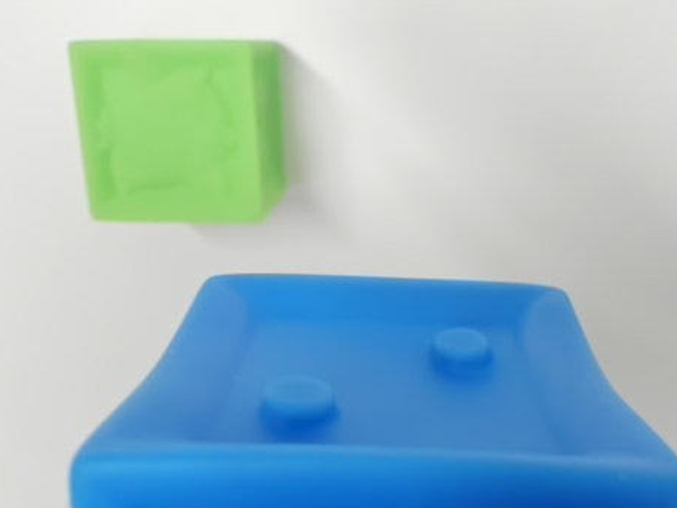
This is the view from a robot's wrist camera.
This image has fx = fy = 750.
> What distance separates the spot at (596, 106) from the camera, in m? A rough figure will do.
about 0.27 m
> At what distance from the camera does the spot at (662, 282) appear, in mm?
about 286 mm
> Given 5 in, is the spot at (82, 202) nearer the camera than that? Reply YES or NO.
NO
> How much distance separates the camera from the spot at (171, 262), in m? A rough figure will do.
about 0.30 m
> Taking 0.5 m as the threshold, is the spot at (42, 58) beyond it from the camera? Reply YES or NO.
NO
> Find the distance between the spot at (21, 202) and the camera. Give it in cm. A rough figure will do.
about 30 cm
